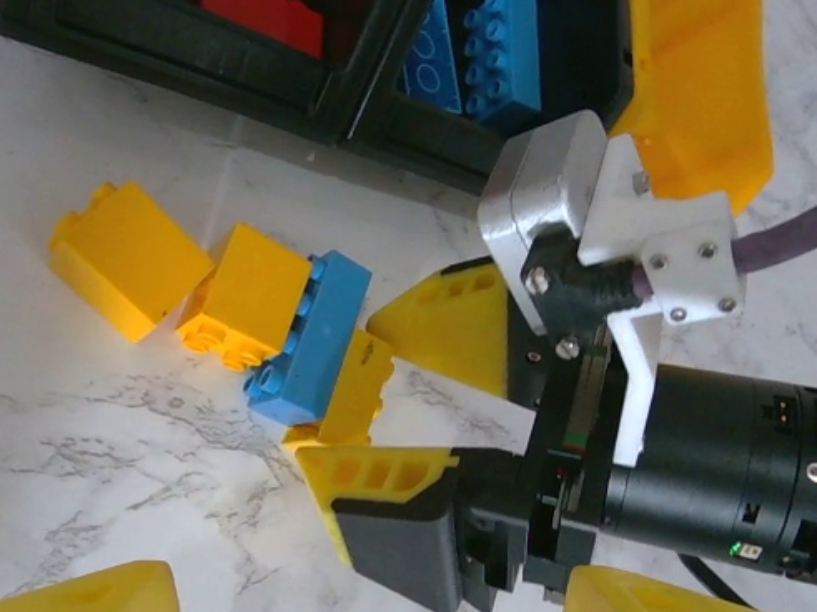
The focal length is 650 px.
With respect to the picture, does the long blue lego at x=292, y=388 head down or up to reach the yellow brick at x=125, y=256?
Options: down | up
up
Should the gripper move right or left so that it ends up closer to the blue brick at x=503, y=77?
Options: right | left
right
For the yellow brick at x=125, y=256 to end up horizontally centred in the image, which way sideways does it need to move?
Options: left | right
right
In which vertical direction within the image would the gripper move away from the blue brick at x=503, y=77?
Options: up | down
down
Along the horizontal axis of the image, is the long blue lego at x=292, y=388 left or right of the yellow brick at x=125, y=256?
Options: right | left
right
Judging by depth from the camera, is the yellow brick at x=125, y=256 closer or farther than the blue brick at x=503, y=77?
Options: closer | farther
closer
